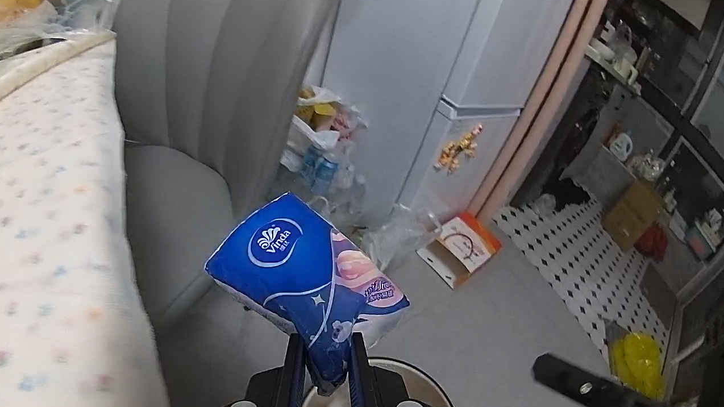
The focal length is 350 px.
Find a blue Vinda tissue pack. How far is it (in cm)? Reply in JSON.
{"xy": [301, 276], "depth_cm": 12.5}
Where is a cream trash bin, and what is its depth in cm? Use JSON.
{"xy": [429, 393], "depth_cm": 47.8}
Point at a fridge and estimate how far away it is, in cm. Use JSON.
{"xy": [483, 34], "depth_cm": 60.9}
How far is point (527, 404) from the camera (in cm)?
92.3
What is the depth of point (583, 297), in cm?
130.0
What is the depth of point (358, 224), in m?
1.098
